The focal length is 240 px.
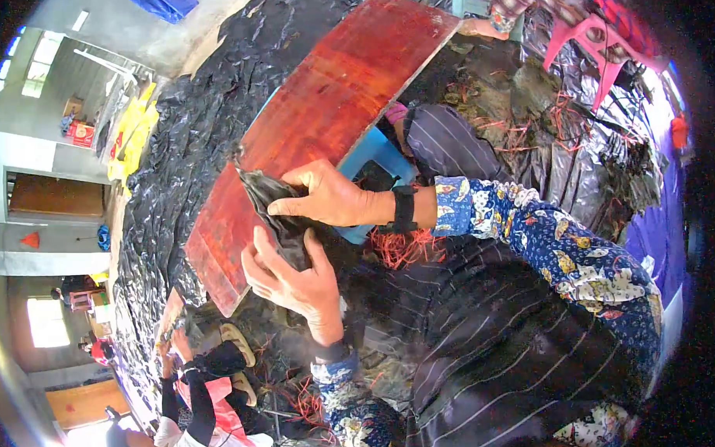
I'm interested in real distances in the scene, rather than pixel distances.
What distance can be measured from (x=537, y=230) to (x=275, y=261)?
0.295 metres

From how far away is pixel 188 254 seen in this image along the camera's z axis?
0.556m

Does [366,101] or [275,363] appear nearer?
[366,101]

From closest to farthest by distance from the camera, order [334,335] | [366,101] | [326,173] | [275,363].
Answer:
1. [326,173]
2. [334,335]
3. [366,101]
4. [275,363]

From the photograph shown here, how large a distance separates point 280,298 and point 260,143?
0.352 m

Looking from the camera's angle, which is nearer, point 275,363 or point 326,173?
point 326,173

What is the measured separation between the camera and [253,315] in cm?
99.1

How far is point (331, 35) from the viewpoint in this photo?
17.15 inches

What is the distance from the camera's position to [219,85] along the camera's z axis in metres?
1.128

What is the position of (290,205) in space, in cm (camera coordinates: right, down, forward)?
(-7.8, -2.0, 27.2)

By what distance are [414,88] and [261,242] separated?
84.6 cm

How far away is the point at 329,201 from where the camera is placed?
0.269m

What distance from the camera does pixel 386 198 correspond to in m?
0.273

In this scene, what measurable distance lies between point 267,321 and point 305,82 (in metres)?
0.986

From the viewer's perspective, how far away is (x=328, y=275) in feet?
1.015

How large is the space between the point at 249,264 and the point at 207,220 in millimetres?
351

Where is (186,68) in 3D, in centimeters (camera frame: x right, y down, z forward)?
(-135.0, -126.6, 125.6)

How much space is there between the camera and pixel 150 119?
1288mm

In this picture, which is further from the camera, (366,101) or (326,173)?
(366,101)

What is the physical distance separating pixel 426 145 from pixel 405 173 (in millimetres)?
288

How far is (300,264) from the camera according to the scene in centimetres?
31.0

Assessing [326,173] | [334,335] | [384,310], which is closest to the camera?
[326,173]

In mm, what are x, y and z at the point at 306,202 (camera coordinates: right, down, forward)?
(-58, -25, 271)
